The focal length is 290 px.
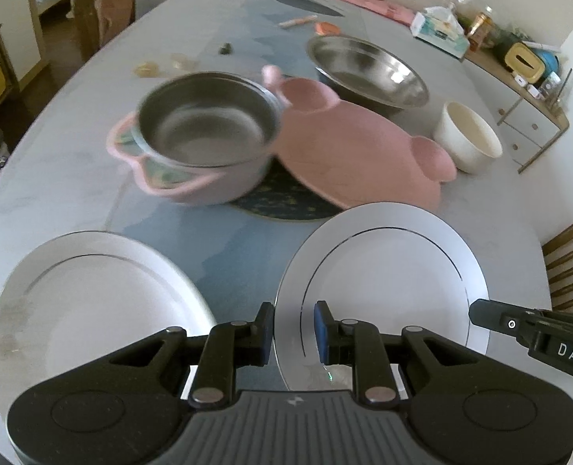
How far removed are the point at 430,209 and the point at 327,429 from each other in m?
0.292

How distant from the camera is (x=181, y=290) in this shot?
0.637ft

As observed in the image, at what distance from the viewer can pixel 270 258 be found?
0.257 m

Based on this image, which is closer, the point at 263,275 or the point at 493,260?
the point at 263,275

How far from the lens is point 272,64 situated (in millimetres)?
402

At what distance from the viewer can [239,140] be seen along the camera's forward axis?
0.888ft

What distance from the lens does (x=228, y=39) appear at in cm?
41.8

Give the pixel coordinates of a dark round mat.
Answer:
(286, 204)

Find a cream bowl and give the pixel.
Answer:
(471,141)

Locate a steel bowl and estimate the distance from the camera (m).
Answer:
(368,71), 0.410 m

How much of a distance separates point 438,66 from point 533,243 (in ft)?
1.592

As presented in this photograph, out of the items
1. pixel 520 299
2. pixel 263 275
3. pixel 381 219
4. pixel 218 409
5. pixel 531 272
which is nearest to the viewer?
pixel 218 409

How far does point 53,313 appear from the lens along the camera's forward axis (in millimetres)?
186

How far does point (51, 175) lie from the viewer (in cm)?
24.2

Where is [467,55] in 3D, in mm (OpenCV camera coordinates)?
(562, -561, 670)

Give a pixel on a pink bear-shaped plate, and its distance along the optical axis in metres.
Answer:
(349, 153), 0.331 metres

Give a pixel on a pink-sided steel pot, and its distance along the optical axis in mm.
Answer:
[203,134], 267 mm

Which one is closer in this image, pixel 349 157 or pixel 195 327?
pixel 195 327

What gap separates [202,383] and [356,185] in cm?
28.1

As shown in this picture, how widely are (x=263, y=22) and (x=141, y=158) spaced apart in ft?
1.528

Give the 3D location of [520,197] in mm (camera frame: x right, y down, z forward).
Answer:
(420, -66, 404)

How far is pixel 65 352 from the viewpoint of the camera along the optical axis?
6.95 inches

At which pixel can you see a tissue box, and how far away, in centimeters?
(439, 32), 60.1 centimeters
